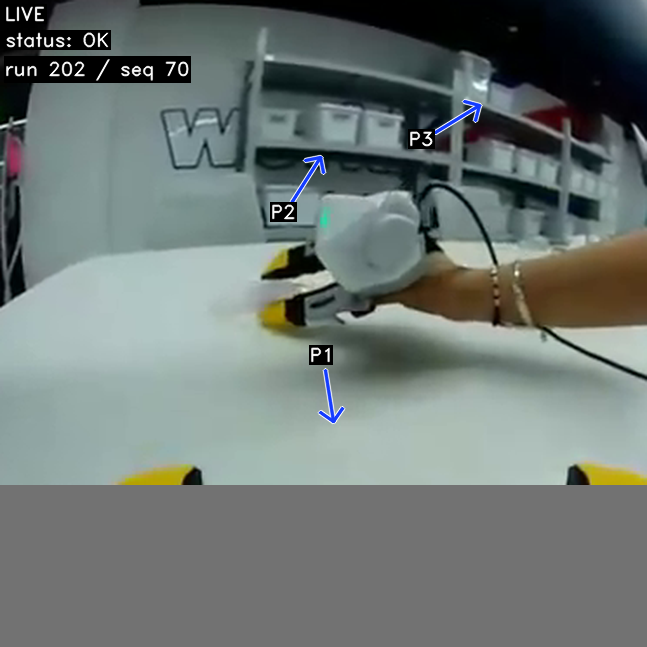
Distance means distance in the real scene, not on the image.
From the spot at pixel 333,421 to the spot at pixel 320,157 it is 2.84 metres.
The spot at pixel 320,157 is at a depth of 2.92 metres.
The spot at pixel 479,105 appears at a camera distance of 2.71 metres.
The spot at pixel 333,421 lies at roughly 0.19 metres from the camera.
